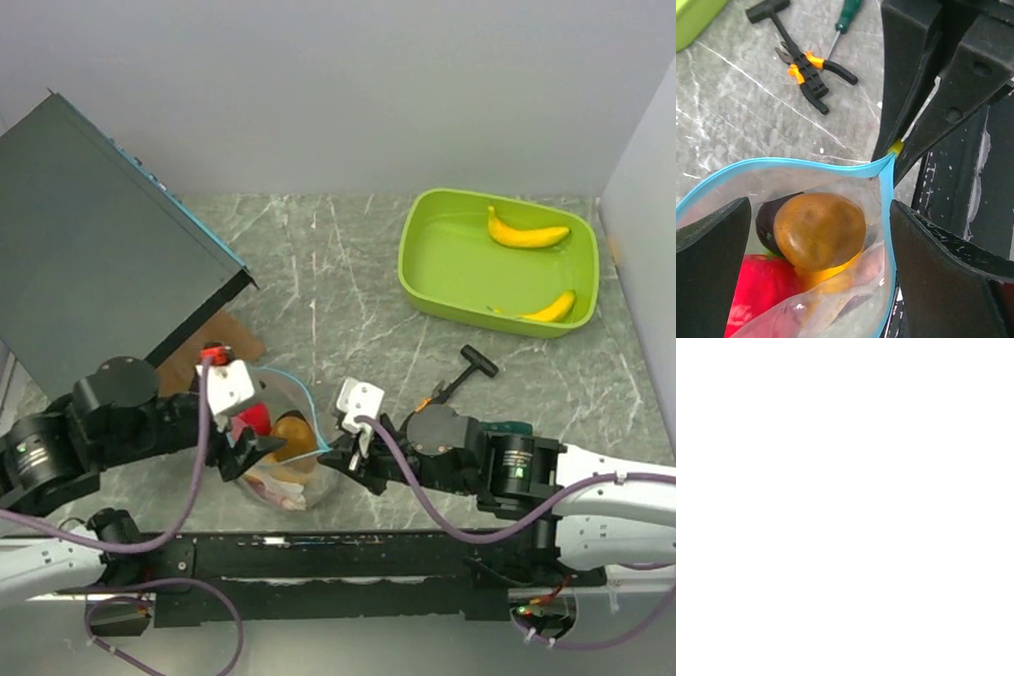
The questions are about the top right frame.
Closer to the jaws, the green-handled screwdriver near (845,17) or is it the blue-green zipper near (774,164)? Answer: blue-green zipper
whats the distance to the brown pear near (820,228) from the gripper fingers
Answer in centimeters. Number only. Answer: 7.2
